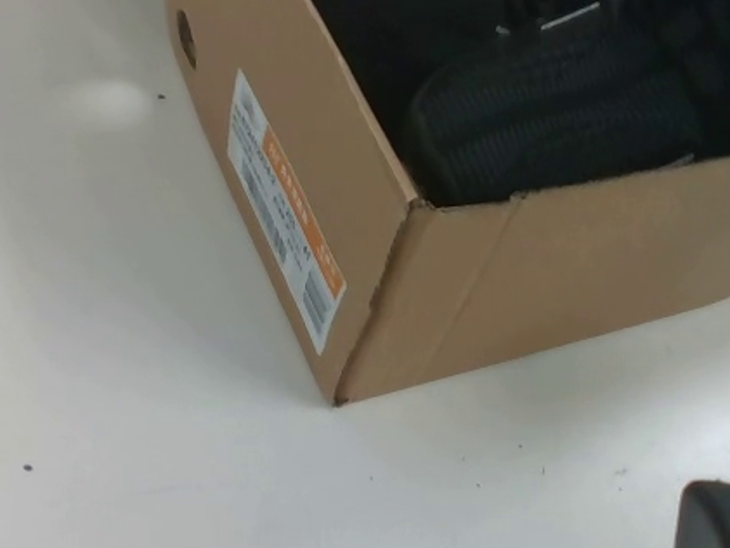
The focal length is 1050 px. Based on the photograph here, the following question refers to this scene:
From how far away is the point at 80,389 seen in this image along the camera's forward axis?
39.6 centimetres

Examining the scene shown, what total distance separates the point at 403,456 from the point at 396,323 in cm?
7.1

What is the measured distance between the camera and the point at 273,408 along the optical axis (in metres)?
0.409

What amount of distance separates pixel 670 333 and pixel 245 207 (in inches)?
7.85

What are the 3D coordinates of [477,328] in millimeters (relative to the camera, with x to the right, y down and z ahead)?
(43, 21, 398)

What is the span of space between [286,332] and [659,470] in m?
0.165

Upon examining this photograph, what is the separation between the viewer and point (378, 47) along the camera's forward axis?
1.467 ft

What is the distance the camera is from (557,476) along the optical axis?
419mm

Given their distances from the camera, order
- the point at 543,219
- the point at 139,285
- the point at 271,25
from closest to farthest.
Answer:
1. the point at 543,219
2. the point at 271,25
3. the point at 139,285

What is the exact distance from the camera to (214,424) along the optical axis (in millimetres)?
399

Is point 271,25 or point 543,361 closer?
point 271,25

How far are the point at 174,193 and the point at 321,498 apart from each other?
0.155 metres

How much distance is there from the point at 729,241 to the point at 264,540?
0.219m

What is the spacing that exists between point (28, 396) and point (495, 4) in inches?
9.93

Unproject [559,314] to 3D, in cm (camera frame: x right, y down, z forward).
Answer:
(7.8, 1.6, 42.1)

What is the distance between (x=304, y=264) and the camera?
1.305 ft

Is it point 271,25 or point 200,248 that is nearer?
point 271,25

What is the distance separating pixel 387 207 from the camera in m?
0.324

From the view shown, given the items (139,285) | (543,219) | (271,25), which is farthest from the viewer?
(139,285)

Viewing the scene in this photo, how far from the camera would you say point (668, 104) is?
43.5 centimetres

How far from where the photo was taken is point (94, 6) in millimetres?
521

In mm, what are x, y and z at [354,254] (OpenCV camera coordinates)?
(-3, -7, 353)
